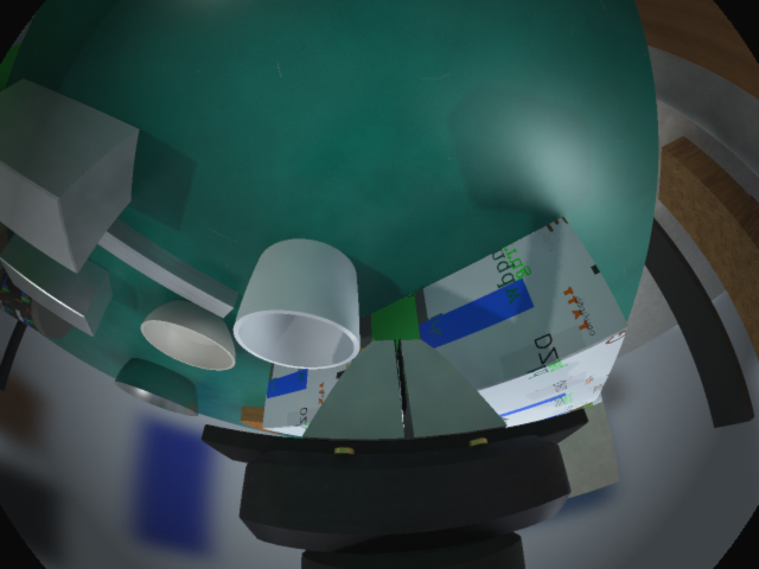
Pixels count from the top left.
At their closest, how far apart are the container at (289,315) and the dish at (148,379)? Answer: 261 mm.
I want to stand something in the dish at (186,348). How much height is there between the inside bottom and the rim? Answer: 19 mm.
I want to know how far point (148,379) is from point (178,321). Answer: 221 mm.
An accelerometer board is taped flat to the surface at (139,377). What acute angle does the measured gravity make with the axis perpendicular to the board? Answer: 76 degrees.
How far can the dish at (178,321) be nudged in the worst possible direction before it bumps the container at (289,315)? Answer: 46 mm.
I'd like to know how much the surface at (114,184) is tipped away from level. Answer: 90 degrees.
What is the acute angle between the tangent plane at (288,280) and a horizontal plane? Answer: 88 degrees.
